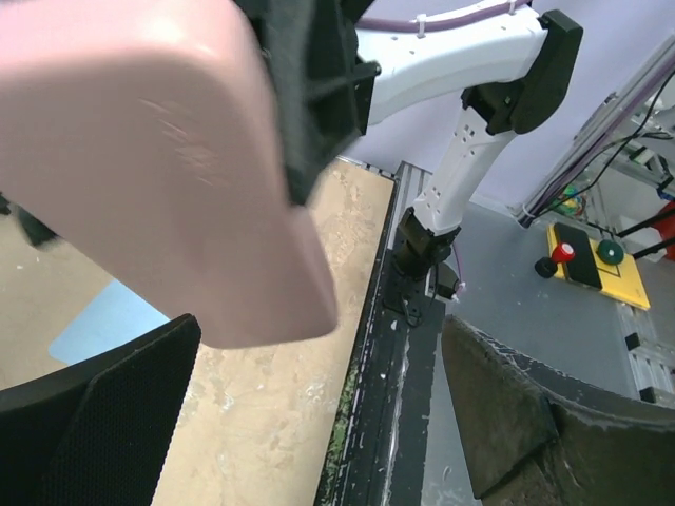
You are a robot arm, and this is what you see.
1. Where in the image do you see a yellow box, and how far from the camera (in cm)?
(622, 286), 87.2 cm
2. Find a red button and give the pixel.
(564, 252)
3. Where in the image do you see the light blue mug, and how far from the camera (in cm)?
I don't see any light blue mug in this image.
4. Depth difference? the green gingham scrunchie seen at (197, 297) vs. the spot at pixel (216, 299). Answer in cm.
There isn't a green gingham scrunchie in this view.
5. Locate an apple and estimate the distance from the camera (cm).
No apple in view, so I can't say.
